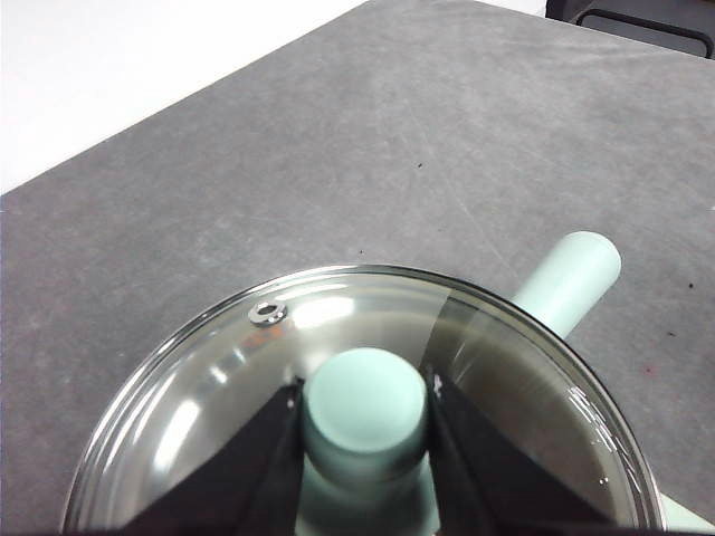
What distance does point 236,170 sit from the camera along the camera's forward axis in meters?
0.478

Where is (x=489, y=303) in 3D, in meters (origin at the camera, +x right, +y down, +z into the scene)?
(0.043, 0.012, 0.176)

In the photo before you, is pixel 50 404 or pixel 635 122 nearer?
pixel 50 404

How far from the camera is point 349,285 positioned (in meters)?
0.183

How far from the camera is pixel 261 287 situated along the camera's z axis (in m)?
0.180

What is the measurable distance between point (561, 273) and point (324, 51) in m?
0.502

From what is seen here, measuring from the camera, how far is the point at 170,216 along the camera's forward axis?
438mm

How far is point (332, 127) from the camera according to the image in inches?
20.47

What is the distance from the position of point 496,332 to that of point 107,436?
0.124 metres

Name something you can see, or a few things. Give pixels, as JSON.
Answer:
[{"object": "glass lid", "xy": [503, 380]}]

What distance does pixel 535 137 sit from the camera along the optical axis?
498 millimetres

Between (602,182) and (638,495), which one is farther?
(602,182)

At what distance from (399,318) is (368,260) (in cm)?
22.2

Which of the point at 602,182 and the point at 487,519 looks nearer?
the point at 487,519

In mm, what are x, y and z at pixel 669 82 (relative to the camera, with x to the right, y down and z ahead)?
(334, -205, 560)

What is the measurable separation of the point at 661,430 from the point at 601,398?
0.617ft

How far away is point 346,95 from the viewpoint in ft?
1.840

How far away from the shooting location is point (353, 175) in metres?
0.468
